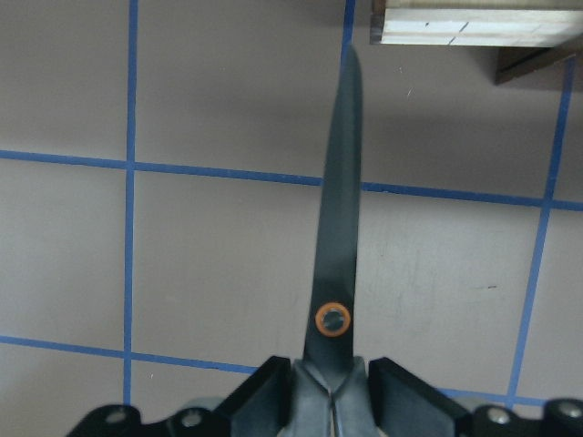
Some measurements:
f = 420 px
Operator: How far is pixel <127, 23> from where the picture was taken? Tell me briefly.
Robot: About 47.2 centimeters.
Operator: how far away is pixel <125, 46> from the camera in this shot
Tell me briefly.
Robot: Roughly 47.7 centimeters.
Operator: Find the distance between the blade at pixel <342, 209> and pixel <538, 253>. Tell me briefly.
Robot: ~42.5 centimeters
